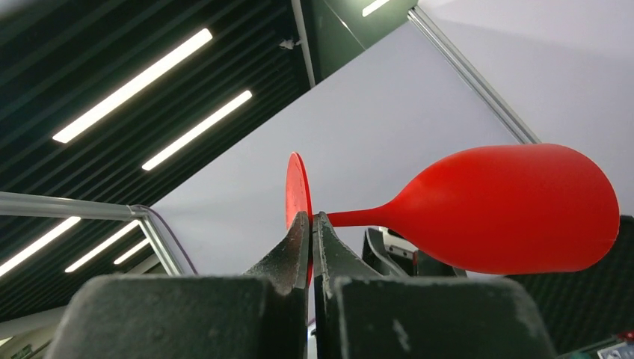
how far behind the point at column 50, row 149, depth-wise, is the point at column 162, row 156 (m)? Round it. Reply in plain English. Subtracting the depth of the point at column 50, row 149 from that of the point at column 162, row 156 gives 0.8 m.
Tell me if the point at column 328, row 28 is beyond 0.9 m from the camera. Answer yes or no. Yes.
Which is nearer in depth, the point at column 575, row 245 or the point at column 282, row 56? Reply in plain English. Of the point at column 282, row 56 and the point at column 575, row 245, the one nearer the lens is the point at column 575, row 245.
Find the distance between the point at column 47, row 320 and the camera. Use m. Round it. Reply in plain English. The distance between the lens and the point at column 47, row 320 is 3.9 m.
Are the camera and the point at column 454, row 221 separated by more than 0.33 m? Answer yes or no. No.
